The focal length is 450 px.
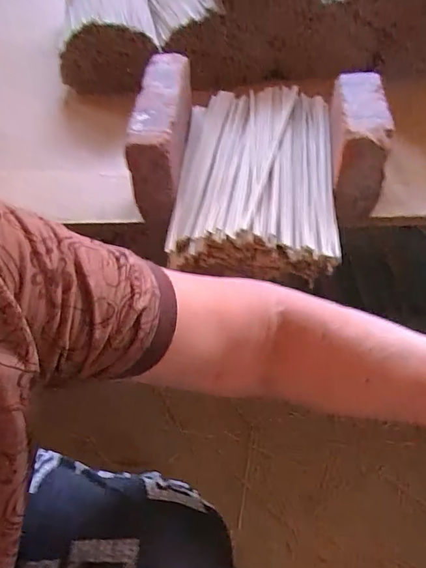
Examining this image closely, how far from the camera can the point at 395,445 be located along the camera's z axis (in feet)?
2.540

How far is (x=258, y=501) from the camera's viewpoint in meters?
0.767

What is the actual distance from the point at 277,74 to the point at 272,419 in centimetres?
62.2

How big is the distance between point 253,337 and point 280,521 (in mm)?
558

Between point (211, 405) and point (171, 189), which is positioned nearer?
point (171, 189)

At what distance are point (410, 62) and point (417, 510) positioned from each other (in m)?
0.771

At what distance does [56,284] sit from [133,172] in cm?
30.0

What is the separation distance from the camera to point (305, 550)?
2.392ft

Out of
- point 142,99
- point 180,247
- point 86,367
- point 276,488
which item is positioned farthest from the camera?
point 276,488

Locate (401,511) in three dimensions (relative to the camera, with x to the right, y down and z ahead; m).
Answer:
(0.312, 0.376, 0.748)

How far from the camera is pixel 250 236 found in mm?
439

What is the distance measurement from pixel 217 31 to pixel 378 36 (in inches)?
10.92

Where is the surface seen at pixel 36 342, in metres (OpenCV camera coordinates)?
(-0.089, 0.030, 0.228)

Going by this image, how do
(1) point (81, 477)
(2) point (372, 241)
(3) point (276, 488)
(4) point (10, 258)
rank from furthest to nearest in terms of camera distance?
(2) point (372, 241) > (3) point (276, 488) > (1) point (81, 477) > (4) point (10, 258)

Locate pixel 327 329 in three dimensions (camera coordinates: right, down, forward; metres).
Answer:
(0.086, 0.034, 0.339)

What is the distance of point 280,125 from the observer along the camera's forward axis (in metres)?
0.580

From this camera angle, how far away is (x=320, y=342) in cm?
33.6

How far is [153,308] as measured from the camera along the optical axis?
0.888 ft

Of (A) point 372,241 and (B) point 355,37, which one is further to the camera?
(A) point 372,241

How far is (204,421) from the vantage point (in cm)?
80.5

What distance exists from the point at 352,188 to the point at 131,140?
0.252 metres

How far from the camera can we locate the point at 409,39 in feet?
2.427

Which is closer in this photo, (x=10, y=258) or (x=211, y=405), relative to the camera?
(x=10, y=258)
